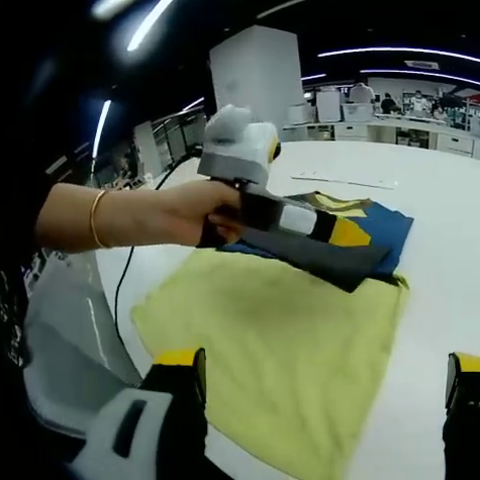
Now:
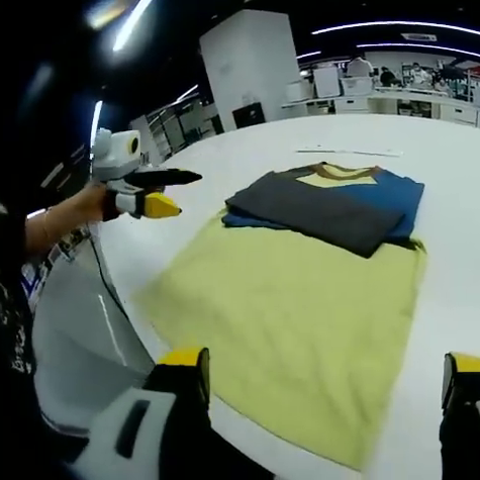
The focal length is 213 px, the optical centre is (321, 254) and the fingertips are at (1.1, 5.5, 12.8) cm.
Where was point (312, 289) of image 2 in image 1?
[295, 320]
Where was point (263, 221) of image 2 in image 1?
[253, 248]
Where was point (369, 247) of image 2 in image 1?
[353, 281]
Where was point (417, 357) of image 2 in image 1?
[392, 390]
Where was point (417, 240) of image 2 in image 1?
[400, 276]
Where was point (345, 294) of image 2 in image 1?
[325, 327]
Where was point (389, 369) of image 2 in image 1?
[364, 402]
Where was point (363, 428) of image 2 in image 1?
[335, 453]
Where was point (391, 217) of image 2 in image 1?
[377, 252]
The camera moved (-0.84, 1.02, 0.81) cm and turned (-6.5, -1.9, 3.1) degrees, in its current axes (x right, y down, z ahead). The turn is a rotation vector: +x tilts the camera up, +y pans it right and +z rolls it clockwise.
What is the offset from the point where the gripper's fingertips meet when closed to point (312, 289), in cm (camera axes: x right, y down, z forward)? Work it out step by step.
Match in image 1: (295, 320)
Lens distortion: small
With the camera's turn undone = (295, 320) rotated by (6.5, 1.9, -3.1) degrees = (306, 295)
Shift in x = 306 - 312 = -6 px, too small to triangulate
Estimated depth: about 22.1 cm
Right of the camera = (x - centre x) * depth / focal length = (312 - 321) * 22.1 / 213 = -0.9 cm
Down from the camera = (y - centre y) * depth / focal length = (289 - 254) * 22.1 / 213 = 3.6 cm
From the fingertips = (right, down, depth) - fingertips = (-0.9, 3.6, 22.1) - (1.1, 5.5, 12.8) = (-2.0, -1.9, 9.3) cm
Between the fingers? no
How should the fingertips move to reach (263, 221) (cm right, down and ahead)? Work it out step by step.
Match in image 1: (253, 248)
Lens distortion: small
With the camera's turn undone = (253, 248) rotated by (6.5, 1.9, -3.1) degrees = (259, 227)
Shift in y = 227 - 221 = 6 px, too small to triangulate
Estimated depth: about 32.1 cm
Right of the camera: about -9.1 cm
Down from the camera: about -5.1 cm
From the fingertips = (right, down, depth) - fingertips = (-9.1, -5.1, 32.1) - (1.1, 5.5, 12.8) = (-10.2, -10.6, 19.3) cm
Between the fingers? no
